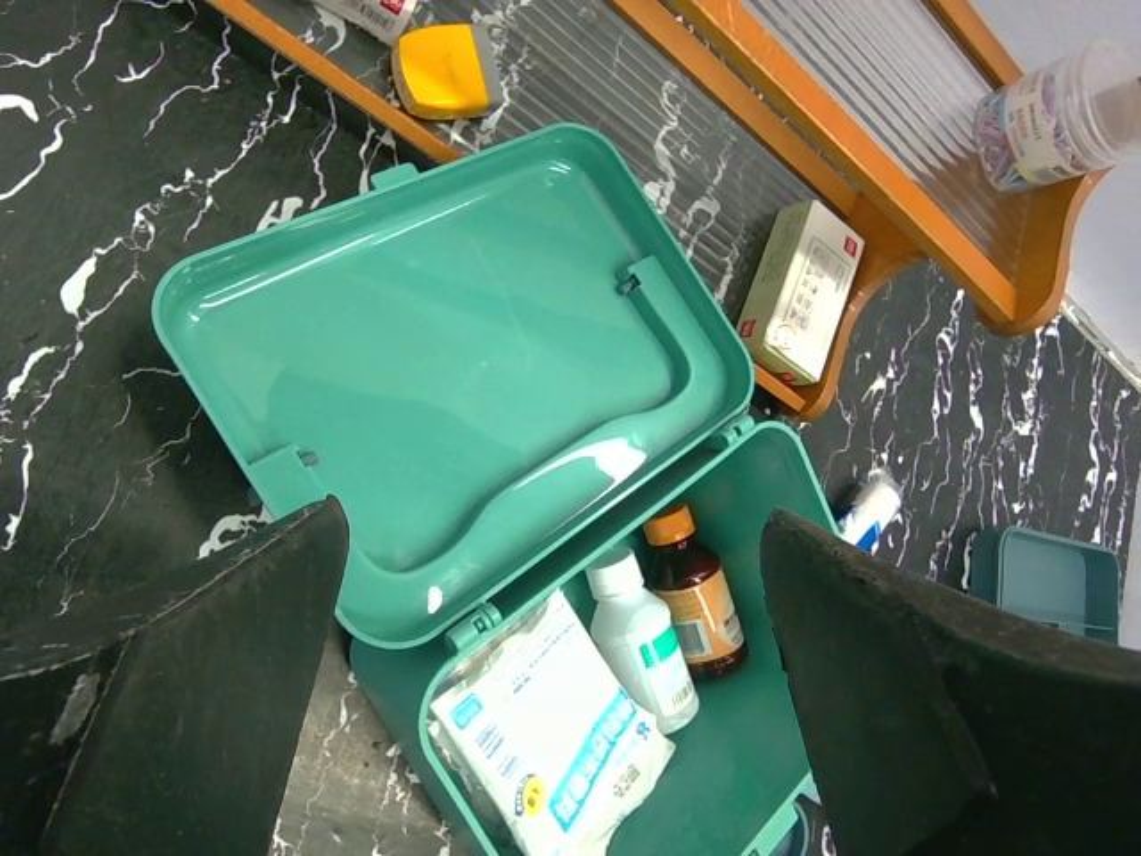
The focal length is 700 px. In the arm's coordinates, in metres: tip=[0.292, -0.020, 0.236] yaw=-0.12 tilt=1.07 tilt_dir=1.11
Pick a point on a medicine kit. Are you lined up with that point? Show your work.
Medicine kit: at (482, 348)
Going straight down, the gripper lands at: (373, 513)
Gap right in the image ~ 0.047 m
Gap up in the image ~ 0.070 m
Image right, in the arm's axes = (cos(yaw), sin(yaw)) = (cos(-0.12), sin(-0.12)) = (0.993, -0.120)
Image up, in the arm's axes = (-sin(yaw), cos(yaw)) = (0.120, 0.993)
Move = gap right * image right + gap up * image up = 0.047 * (0.993, -0.120) + 0.070 * (0.120, 0.993) = (0.055, 0.064) m
Target = tip + move = (0.292, -0.020) + (0.055, 0.064) = (0.347, 0.044) m
Length of the move = sqrt(0.055**2 + 0.064**2) = 0.084 m
Lined up (within 0.02 m)? 0.084 >= 0.02, so no
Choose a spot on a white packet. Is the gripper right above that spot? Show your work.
White packet: at (553, 739)
Going straight down, the gripper lands at: (373, 513)
Gap right in the image ~ 0.102 m
Gap up in the image ~ -0.108 m
Image right, in the arm's axes = (cos(yaw), sin(yaw)) = (cos(-0.12), sin(-0.12)) = (0.993, -0.120)
Image up, in the arm's axes = (-sin(yaw), cos(yaw)) = (0.120, 0.993)
Move = gap right * image right + gap up * image up = 0.102 * (0.993, -0.120) + (-0.108) * (0.120, 0.993) = (0.088, -0.119) m
Target = tip + move = (0.292, -0.020) + (0.088, -0.119) = (0.380, -0.139) m
Length of the move = sqrt(0.088**2 + (-0.119)**2) = 0.148 m
Lined up (within 0.02 m)? 0.148 >= 0.02, so no
